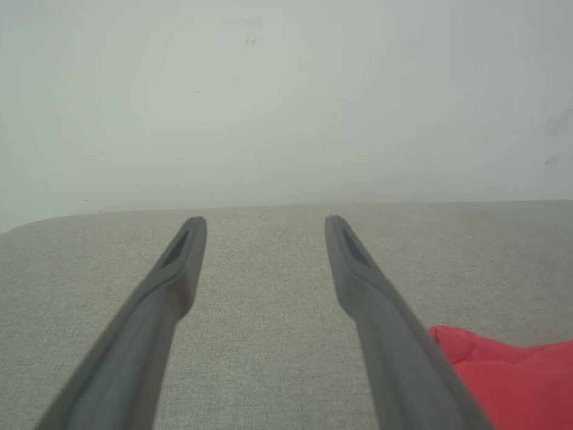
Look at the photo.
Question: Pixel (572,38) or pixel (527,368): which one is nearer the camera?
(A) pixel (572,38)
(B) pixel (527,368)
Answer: B

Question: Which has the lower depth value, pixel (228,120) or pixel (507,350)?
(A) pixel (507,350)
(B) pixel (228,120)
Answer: A

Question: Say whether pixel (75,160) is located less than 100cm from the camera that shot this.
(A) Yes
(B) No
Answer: A

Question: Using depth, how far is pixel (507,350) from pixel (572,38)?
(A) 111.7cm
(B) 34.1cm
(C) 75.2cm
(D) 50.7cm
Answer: C

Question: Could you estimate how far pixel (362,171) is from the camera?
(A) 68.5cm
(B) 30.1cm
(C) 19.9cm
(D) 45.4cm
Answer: A

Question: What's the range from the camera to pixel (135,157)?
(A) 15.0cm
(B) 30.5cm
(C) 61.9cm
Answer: C

